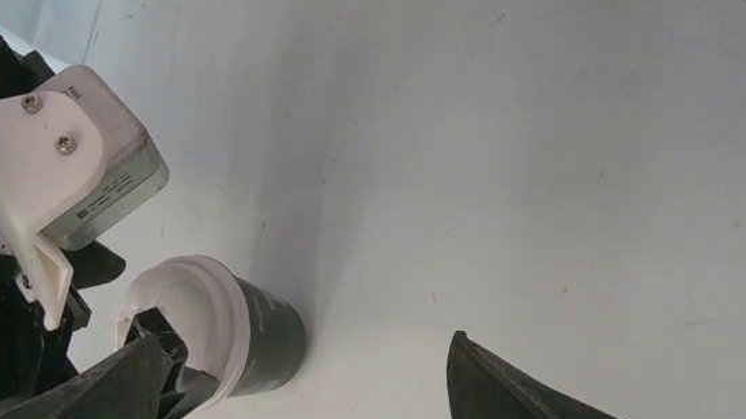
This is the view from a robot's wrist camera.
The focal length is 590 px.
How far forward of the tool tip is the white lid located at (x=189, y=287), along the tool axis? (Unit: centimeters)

About 12.2 centimeters along the axis.

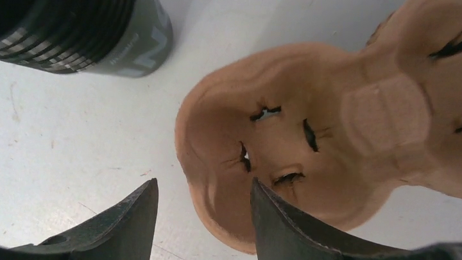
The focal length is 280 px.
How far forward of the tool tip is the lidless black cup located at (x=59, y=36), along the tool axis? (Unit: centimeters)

About 3.2 centimeters along the axis.

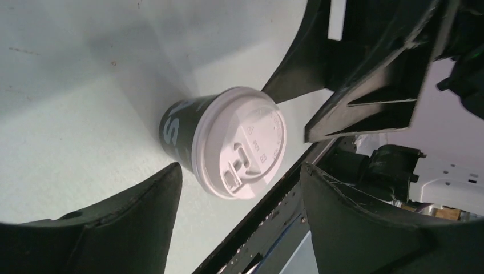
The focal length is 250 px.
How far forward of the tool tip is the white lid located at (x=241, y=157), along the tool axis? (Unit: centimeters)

About 2.3 centimeters along the axis.

